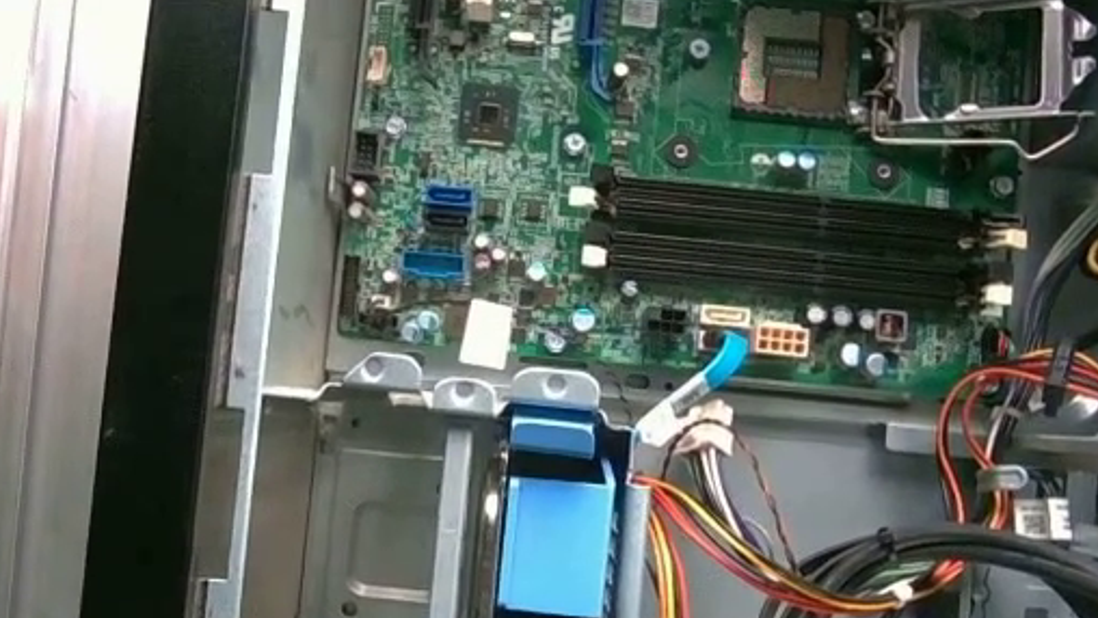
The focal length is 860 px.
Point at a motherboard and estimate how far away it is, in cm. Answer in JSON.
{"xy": [662, 124], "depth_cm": 31.7}
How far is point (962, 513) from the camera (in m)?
0.30
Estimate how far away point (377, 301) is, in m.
0.31
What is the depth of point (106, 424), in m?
0.15
